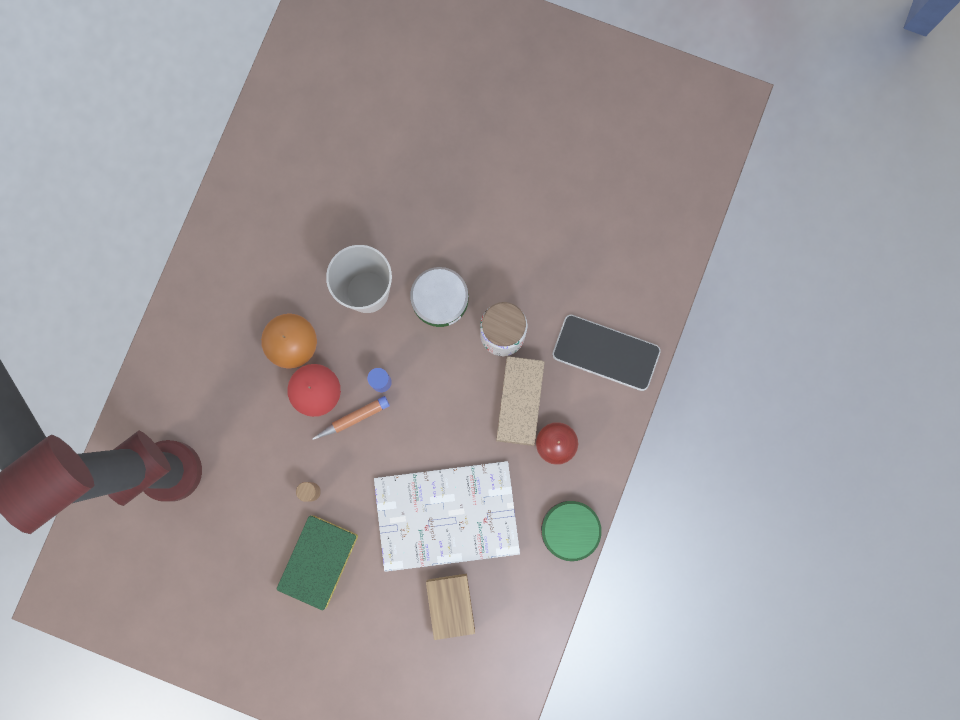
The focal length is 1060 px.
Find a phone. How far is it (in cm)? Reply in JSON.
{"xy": [606, 352], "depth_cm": 156.7}
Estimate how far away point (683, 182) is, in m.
1.608
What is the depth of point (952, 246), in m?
2.332
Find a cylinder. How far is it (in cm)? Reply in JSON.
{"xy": [379, 380], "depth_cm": 151.6}
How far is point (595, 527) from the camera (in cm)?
150.8
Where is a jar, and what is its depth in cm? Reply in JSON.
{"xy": [503, 329], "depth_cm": 147.5}
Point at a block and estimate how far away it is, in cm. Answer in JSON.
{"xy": [450, 606], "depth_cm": 148.2}
